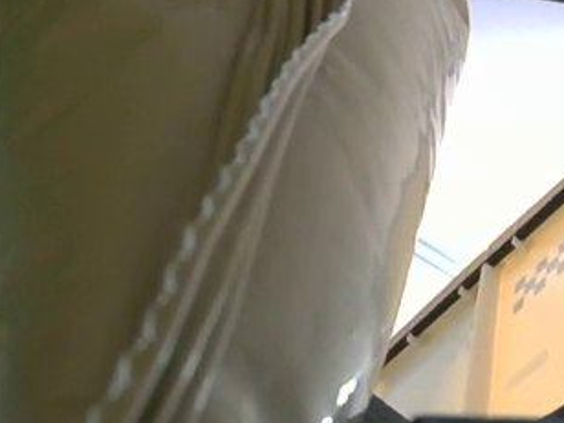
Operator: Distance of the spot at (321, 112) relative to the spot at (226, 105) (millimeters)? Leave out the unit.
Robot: 12
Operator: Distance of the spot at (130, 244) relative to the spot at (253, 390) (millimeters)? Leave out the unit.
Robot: 18
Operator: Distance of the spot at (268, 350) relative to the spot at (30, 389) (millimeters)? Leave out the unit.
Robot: 23
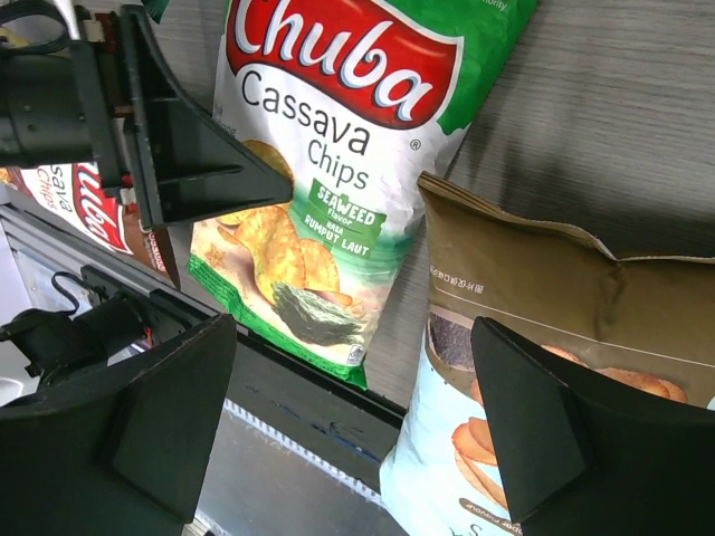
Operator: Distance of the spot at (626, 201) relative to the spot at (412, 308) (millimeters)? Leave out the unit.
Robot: 159
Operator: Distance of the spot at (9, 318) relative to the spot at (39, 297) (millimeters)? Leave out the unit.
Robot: 71
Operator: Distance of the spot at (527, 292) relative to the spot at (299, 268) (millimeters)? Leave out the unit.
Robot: 135
